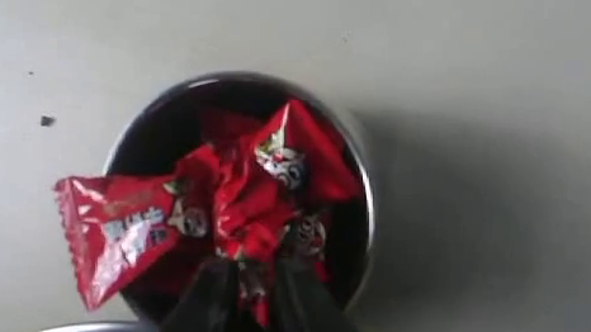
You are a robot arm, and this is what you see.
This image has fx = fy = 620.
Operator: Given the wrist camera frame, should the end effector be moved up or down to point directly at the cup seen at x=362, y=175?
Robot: up
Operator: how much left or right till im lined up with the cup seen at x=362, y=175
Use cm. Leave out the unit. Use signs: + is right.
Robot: +2.4
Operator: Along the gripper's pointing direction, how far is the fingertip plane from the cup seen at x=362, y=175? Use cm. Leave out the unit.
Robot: 2.7
